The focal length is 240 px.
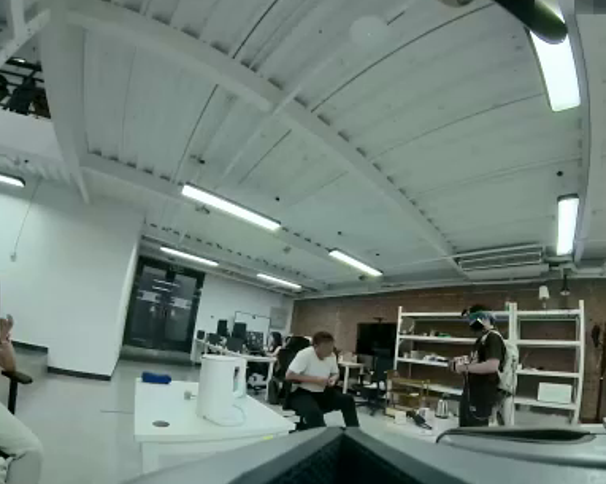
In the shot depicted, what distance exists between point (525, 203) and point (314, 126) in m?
2.36

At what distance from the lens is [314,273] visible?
575.4 cm

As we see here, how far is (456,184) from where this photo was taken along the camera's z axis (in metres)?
2.27

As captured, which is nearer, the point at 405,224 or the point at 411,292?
the point at 405,224

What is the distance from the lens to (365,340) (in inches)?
187.79

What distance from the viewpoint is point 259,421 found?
785 mm

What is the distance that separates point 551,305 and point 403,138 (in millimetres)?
3478

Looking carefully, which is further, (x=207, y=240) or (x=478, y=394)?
(x=207, y=240)

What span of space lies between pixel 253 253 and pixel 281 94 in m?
3.96

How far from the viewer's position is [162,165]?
2883mm

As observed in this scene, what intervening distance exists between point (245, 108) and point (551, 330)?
15.800 ft

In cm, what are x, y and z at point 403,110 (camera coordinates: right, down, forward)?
(72.5, -104.9, 173.8)

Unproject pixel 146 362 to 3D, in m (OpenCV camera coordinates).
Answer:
(-3.471, 2.353, 4.370)

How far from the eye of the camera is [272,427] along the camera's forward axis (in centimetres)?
73.0

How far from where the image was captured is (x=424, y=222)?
112.92 inches

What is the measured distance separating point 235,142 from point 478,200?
8.601 feet

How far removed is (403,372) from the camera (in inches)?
151.17

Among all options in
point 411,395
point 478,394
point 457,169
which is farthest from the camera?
point 411,395

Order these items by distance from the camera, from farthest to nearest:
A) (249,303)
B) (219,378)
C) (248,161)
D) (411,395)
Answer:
(249,303)
(411,395)
(248,161)
(219,378)

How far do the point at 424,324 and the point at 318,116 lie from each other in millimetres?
3993

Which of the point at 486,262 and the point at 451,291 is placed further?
the point at 451,291

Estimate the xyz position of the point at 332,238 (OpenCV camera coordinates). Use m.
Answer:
(0.490, -0.063, 4.098)

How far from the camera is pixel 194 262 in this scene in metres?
5.22
